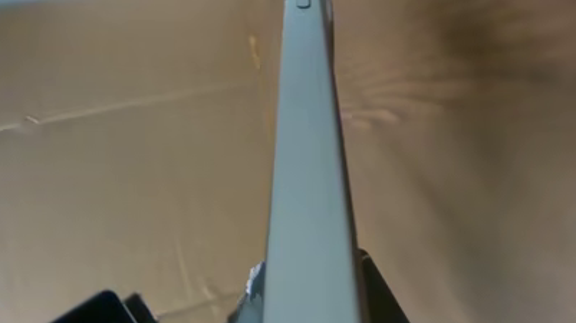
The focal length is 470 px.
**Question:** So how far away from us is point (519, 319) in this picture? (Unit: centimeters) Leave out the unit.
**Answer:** 30.3

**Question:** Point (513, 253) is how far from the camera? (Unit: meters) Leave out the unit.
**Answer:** 0.292

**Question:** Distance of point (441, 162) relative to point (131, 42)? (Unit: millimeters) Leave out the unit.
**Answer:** 659

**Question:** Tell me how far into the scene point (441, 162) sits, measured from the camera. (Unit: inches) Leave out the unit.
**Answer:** 13.7

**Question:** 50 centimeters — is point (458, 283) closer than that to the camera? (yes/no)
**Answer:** Yes.

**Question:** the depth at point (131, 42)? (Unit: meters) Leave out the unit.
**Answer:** 0.828

